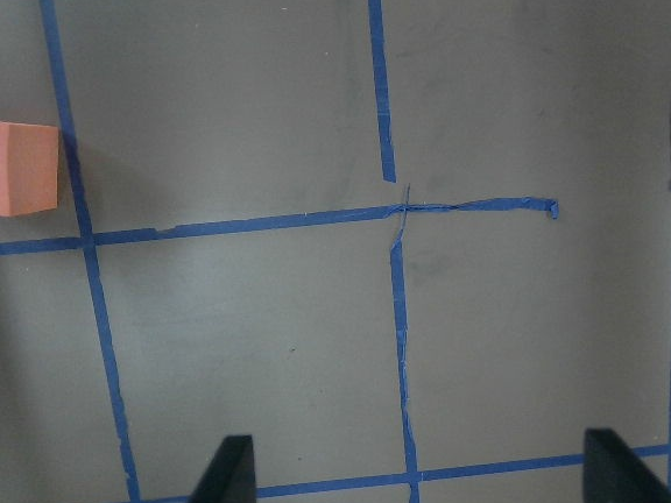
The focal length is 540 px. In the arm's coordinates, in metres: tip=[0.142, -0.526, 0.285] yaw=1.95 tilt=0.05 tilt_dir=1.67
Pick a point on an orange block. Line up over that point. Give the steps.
Orange block: at (29, 148)
Going straight down, the gripper lands at: (375, 279)
Offset right in the picture ≈ -0.243 m
Offset up in the picture ≈ 0.110 m
Picture right, in the arm's axes = (cos(yaw), sin(yaw)) = (cos(1.95), sin(1.95)) = (-0.370, 0.929)
Picture up, in the arm's axes = (-sin(yaw), cos(yaw)) = (-0.929, -0.370)
Move = offset right × picture right + offset up × picture up = -0.243 × (-0.370, 0.929) + 0.110 × (-0.929, -0.370) = (-0.012, -0.266) m
New position = tip + move = (0.142, -0.526) + (-0.012, -0.266) = (0.130, -0.792) m
Distance to move = √((-0.012)² + (-0.266)²) = 0.266 m
Lined up before the move (within 0.02 m)? 0.266 ≥ 0.02, so no
